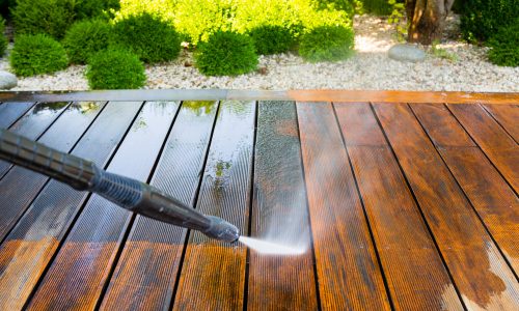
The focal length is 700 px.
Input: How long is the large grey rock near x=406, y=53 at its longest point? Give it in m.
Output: Around 0.19m, longest side.
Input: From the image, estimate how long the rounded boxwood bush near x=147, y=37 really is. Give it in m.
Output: My estimate is 0.36m.
